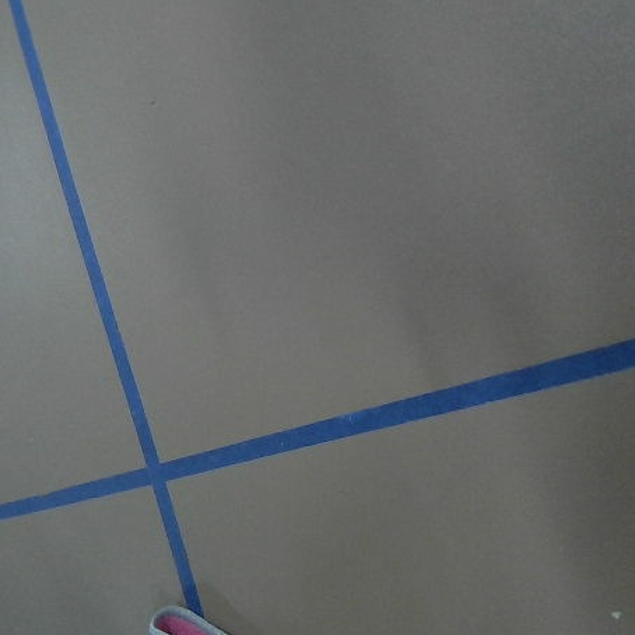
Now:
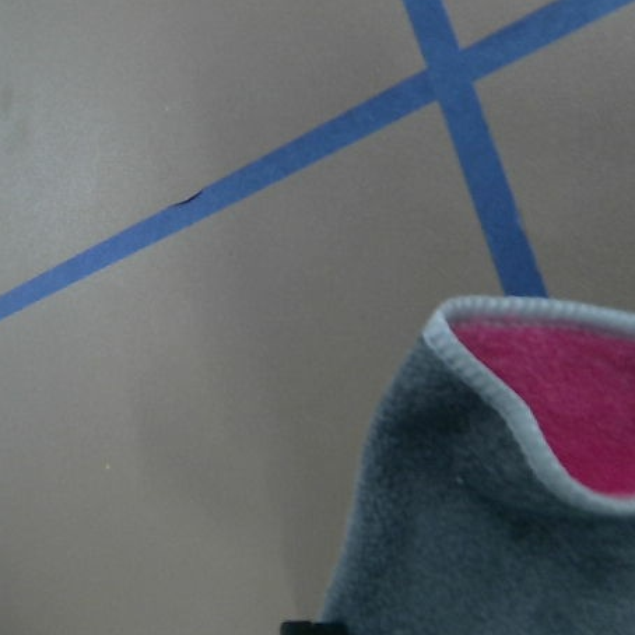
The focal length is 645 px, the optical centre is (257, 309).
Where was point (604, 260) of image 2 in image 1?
[216, 581]
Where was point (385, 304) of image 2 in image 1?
[136, 576]
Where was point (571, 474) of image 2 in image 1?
out of view
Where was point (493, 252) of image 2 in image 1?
[176, 564]
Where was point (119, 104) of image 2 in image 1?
[6, 424]
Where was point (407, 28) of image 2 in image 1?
[138, 440]
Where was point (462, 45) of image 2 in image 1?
[161, 461]
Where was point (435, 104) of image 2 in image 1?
[149, 487]
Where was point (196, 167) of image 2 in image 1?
[48, 476]
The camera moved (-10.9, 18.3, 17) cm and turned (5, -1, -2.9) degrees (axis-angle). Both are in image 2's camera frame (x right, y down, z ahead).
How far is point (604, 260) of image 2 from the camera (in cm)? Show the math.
In image 1: (216, 581)
Lens distortion: small
Without the rotation = (216, 581) rotated by (-5, 1, 2.9) degrees = (210, 647)
Disparity in x = 210 - 604 = -394 px
Pixels from centre = 210 - 257 = -47 px
Depth = (focal length * move right - pixels from centre * move ahead) / disparity = (645 * (-10.9) - (-47) * 17) / (-394) = (-7030.5 - (-799)) / (-394) = -6231.5 / (-394) = 15.8 cm
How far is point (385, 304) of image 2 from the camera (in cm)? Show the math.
In image 1: (136, 576)
Lens distortion: small
Without the rotation = (136, 576) rotated by (-5, 1, 2.9) degrees = (128, 637)
Disparity in y = 637 - 304 = 333 px
Pixels from centre = 637 - 309 = 328 px
Depth = (focal length * move down - pixels from centre * move ahead) / disparity = (645 * 18.3 - 328 * 17) / 333 = (11803.5 - 5576) / 333 = 6227.5 / 333 = 18.7 cm
